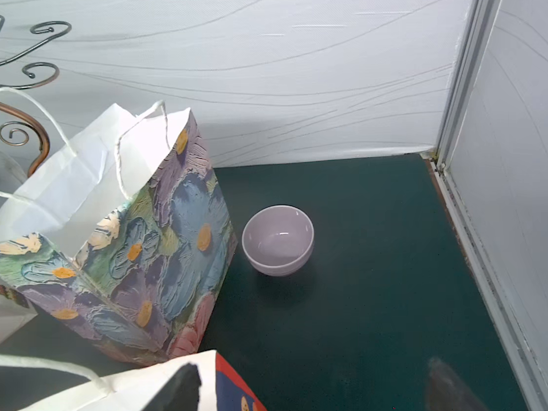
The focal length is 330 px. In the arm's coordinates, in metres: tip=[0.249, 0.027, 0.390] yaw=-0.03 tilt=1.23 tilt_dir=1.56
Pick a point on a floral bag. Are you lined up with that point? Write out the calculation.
Floral bag: at (110, 233)
Spot straight below the gripper: below the image
Offset right in the image ~ -0.190 m
Offset up in the image ~ 0.155 m
Image right, in the arm's axes = (cos(yaw), sin(yaw)) = (cos(-0.03), sin(-0.03)) = (1.000, -0.030)
Image up, in the arm's axes = (-sin(yaw), cos(yaw)) = (0.030, 1.000)
Move = offset right * image right + offset up * image up = -0.190 * (1.000, -0.030) + 0.155 * (0.030, 1.000) = (-0.185, 0.161) m
New position = tip + move = (0.249, 0.027) + (-0.185, 0.161) = (0.064, 0.188) m
Length of the move = sqrt((-0.185)**2 + 0.161**2) = 0.245 m
Lined up (within 0.02 m)? 0.245 >= 0.02, so no
